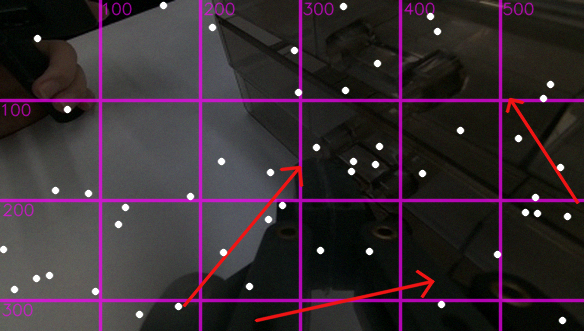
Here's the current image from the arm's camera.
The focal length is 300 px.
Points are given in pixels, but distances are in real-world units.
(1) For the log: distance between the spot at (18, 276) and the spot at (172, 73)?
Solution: 6.9 inches
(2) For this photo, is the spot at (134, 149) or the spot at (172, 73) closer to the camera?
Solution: The spot at (134, 149)
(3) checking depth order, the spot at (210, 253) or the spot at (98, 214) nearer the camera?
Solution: The spot at (210, 253)
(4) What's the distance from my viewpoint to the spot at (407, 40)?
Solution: 2.7 inches
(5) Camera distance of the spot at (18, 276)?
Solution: 5.9 inches
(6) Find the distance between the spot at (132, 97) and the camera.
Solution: 9.6 inches
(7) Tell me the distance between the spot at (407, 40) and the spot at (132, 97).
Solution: 9.3 inches
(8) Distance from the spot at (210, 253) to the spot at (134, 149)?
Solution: 4.0 inches
